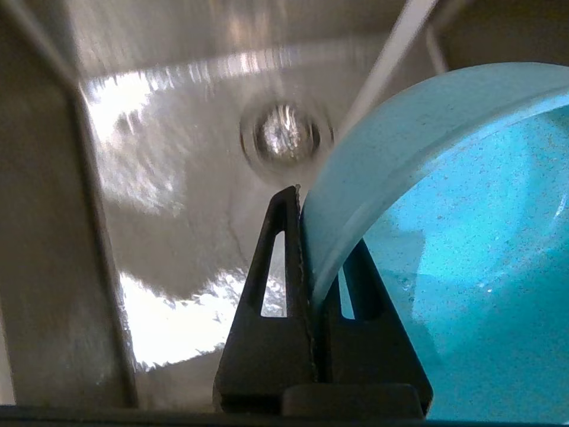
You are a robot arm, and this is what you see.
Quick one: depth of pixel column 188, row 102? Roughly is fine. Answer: about 45 cm
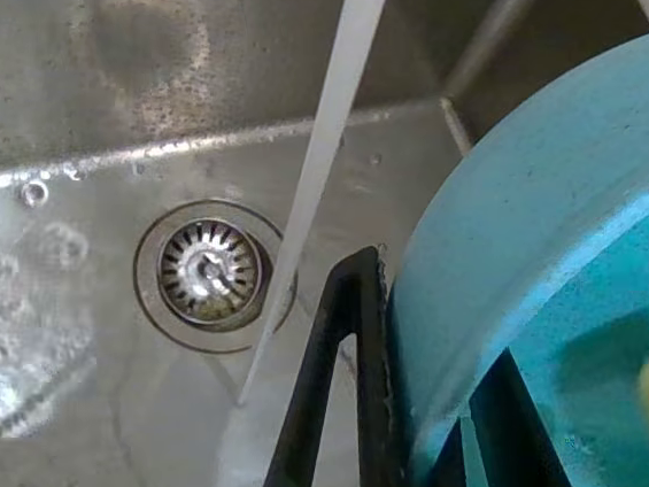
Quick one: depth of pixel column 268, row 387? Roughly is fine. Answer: about 51 cm
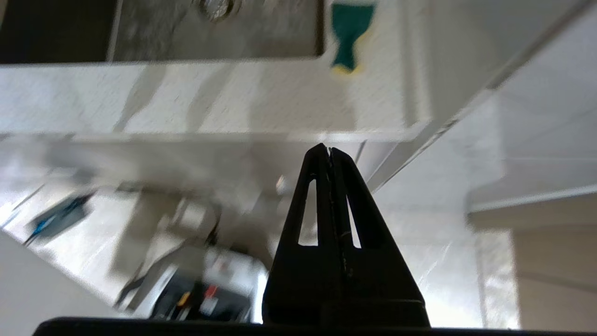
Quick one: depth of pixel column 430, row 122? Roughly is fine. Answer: about 36 cm
